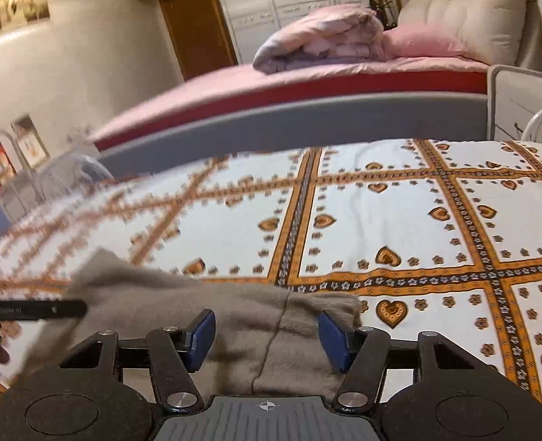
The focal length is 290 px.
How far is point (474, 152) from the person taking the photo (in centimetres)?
38.5

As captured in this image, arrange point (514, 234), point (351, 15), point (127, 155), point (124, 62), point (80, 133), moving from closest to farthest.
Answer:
point (514, 234), point (351, 15), point (127, 155), point (80, 133), point (124, 62)

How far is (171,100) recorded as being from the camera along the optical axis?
4.331 feet

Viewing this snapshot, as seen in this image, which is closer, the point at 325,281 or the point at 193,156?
the point at 325,281

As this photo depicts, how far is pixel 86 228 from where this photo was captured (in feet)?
1.578

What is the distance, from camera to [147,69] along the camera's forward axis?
3.339m

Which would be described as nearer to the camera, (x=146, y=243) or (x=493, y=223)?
(x=493, y=223)

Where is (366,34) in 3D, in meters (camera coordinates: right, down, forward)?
(0.372, -0.742, 0.927)

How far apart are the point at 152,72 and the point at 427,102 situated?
3779 millimetres

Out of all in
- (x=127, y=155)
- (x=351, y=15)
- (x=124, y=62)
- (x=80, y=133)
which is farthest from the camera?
(x=124, y=62)

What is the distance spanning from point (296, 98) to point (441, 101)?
53.0cm

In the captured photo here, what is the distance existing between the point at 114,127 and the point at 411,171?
4.524ft

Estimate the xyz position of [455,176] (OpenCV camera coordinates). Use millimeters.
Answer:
(255, -66, 339)

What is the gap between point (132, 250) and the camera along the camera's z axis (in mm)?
371

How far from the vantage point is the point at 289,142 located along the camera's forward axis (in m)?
1.040

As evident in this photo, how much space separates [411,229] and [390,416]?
0.263 meters

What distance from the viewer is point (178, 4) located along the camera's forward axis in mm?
3237

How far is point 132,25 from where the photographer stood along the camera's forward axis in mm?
2990

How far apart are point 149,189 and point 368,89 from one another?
812mm

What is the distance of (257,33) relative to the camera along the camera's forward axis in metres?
3.169

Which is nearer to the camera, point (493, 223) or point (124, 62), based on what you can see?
point (493, 223)

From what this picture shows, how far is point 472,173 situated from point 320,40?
0.942 m

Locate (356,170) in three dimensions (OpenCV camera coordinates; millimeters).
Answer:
(124, -75, 406)
